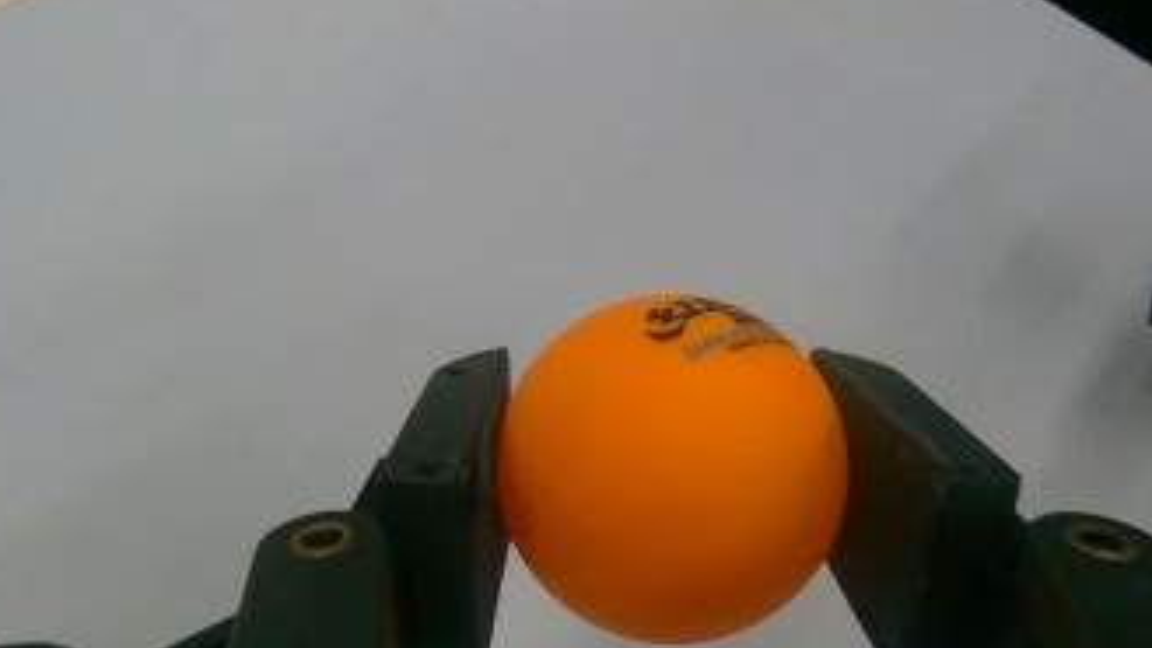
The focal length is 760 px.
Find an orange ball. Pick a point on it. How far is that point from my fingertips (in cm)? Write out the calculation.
Where the fingertips would meet: at (650, 446), depth ≈ 11.2 cm
Orange ball: at (670, 439), depth ≈ 7.9 cm
Forward = object depth - fingertip depth = 7.9 - 11.2 = -3.3 cm
Right of the fingertips ≈ -0.1 cm
Down from the fingertips ≈ -0.3 cm
Distance = sqrt(forward^2 + right^2 + down^2) = sqrt((-3.3)^2 + (-0.1)^2 + (-0.3)^2) = 3.3 cm
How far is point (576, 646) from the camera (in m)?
0.19
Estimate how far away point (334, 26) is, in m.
0.28
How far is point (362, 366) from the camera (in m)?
0.22
